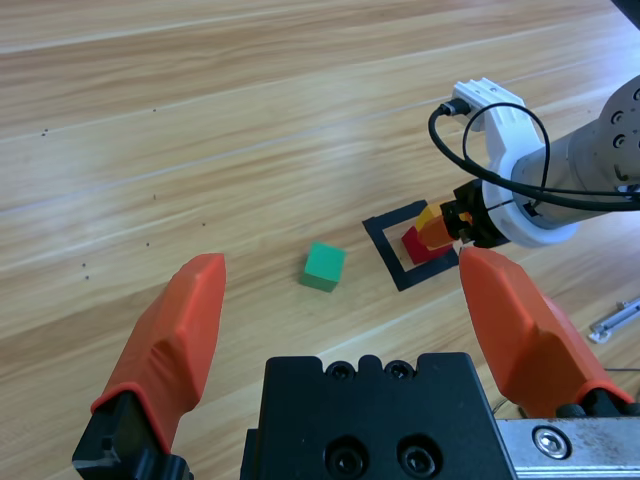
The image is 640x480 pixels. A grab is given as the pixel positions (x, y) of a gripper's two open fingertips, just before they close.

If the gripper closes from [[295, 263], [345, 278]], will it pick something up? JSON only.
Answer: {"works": true}

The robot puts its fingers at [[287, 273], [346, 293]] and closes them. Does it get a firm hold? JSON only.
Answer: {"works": true}

